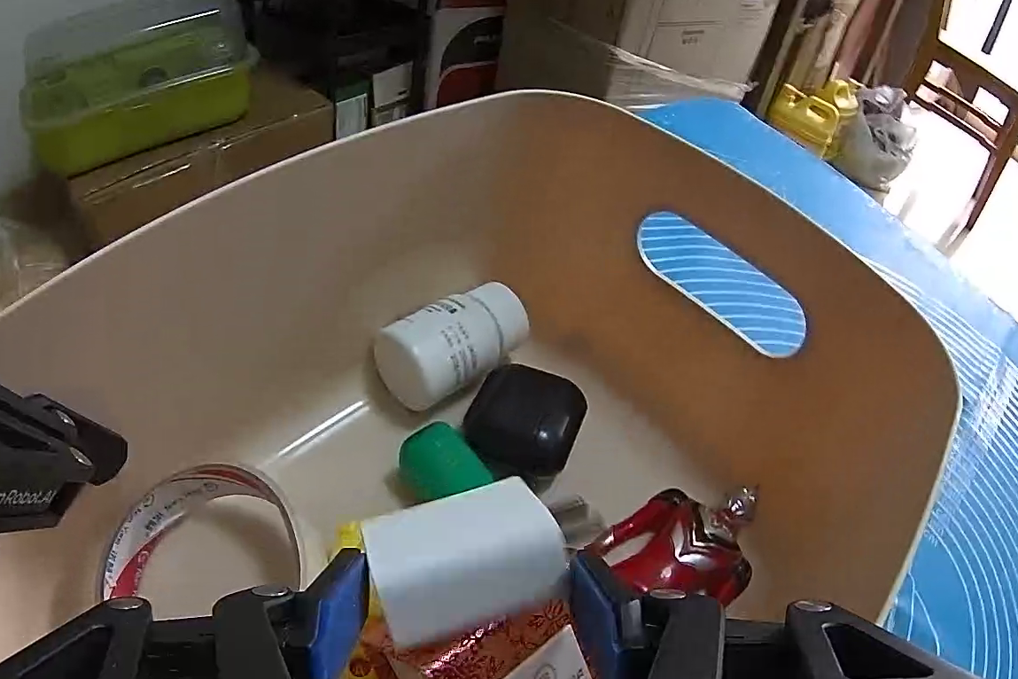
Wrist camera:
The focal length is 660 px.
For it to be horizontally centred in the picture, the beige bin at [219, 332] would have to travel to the right.
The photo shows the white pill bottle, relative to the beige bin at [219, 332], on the right.
